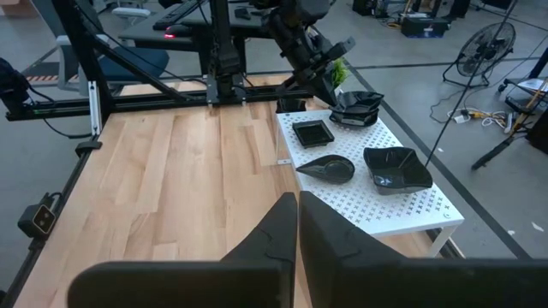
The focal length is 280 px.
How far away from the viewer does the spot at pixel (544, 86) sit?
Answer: 230 cm.
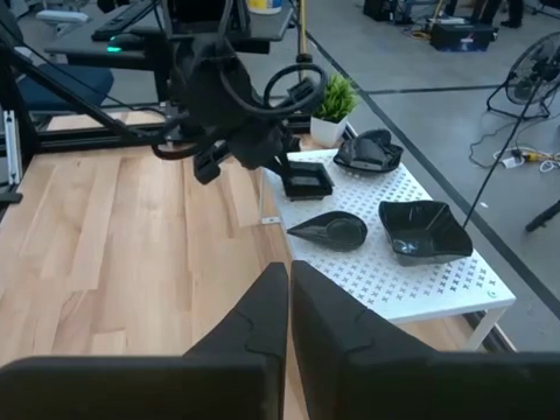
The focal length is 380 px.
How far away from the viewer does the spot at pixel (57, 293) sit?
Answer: 54 cm.
